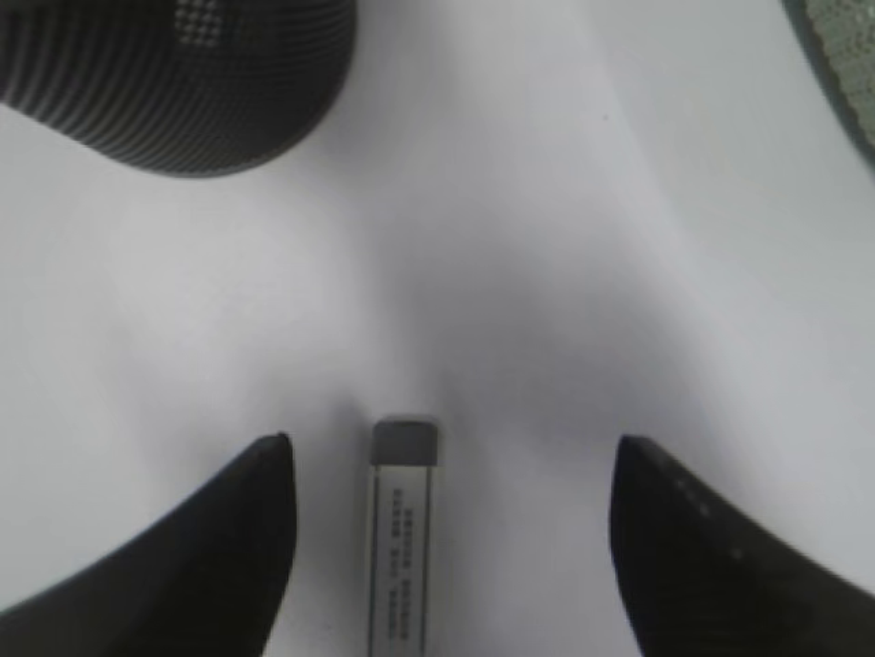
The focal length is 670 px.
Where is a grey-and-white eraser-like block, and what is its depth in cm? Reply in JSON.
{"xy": [405, 441], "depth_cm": 15.4}
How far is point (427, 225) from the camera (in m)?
0.163
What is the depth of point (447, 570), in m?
0.164
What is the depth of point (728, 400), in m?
0.171
